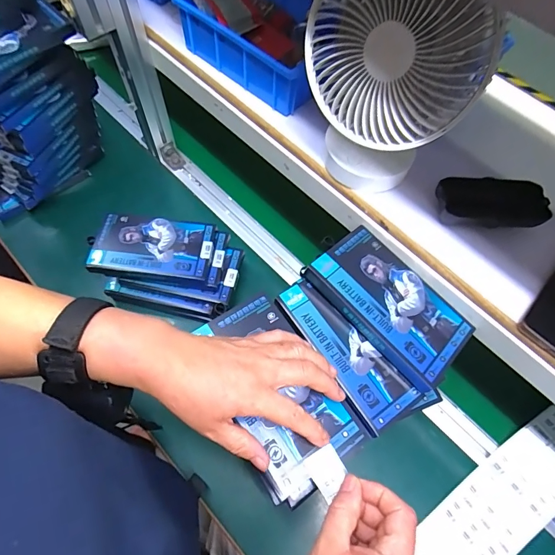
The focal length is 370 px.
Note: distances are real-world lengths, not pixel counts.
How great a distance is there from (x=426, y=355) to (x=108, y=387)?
0.292 m

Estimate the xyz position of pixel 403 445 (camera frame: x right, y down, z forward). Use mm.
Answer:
(173, 231, 514)

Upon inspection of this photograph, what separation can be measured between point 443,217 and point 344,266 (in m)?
0.112

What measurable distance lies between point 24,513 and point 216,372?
5.55 inches

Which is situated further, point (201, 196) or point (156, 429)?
point (201, 196)

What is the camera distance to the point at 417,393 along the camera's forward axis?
36.3 cm

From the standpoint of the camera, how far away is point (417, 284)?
401mm

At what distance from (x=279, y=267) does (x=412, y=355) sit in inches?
12.87

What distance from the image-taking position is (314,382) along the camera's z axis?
12.38 inches

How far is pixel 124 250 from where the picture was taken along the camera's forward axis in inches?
20.70

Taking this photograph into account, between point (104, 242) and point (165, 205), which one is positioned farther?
point (165, 205)

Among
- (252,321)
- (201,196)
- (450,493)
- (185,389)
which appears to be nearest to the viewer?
(185,389)

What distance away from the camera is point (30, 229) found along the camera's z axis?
0.642 meters

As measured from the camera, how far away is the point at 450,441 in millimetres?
524

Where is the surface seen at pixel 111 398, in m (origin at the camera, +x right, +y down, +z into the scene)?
(-0.139, 0.102, 0.315)

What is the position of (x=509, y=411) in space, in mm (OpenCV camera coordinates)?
(327, 189, 527)

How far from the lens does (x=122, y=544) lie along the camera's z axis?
0.202m

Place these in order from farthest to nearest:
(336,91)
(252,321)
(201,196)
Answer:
(201,196)
(252,321)
(336,91)

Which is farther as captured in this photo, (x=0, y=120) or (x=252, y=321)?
(x=0, y=120)

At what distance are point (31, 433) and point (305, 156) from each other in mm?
366

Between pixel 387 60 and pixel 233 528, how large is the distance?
1.730 feet

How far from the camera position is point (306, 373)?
0.308 metres

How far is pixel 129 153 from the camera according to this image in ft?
2.318
